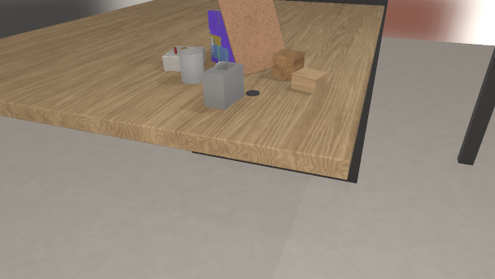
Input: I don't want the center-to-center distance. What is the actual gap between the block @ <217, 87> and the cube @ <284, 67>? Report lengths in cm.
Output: roughly 10.5 cm
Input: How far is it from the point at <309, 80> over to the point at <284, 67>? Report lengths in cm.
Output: roughly 7.8 cm
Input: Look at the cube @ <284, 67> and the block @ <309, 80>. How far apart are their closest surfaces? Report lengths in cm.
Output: roughly 1.7 cm
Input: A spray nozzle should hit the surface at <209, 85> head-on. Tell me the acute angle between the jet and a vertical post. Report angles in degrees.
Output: roughly 90°
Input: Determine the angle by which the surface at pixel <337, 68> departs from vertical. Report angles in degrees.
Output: roughly 90°
